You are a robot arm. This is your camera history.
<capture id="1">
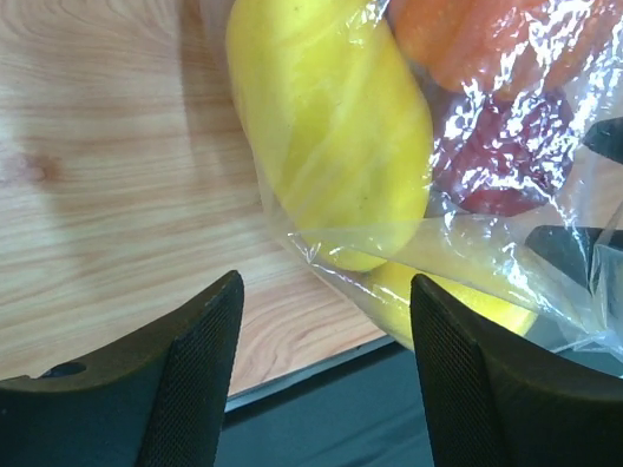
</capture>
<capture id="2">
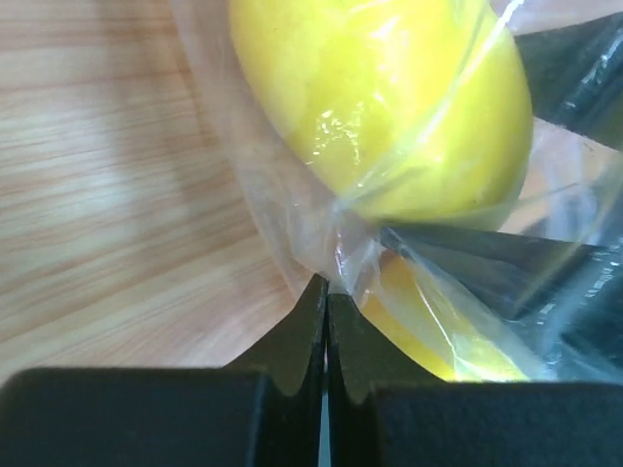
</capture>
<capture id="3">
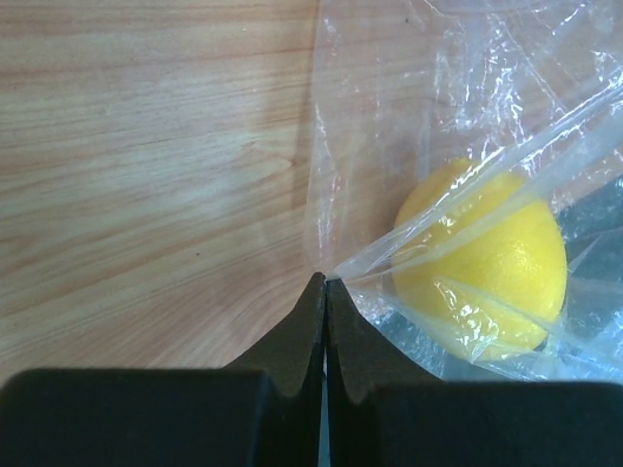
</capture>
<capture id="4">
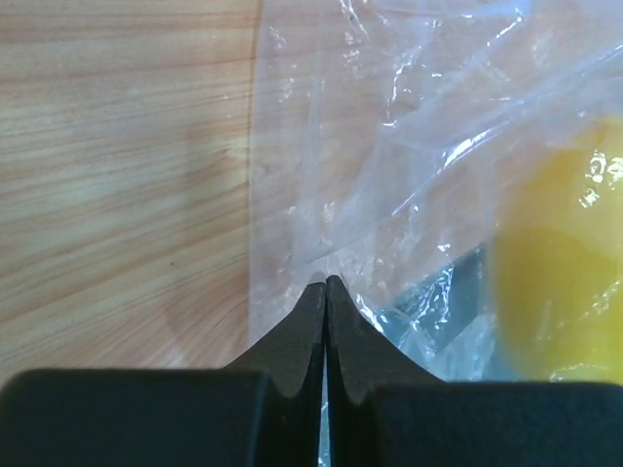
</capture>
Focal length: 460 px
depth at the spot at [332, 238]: 175 mm
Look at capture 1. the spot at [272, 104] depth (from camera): 147 mm
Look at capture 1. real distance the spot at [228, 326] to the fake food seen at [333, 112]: 73 mm
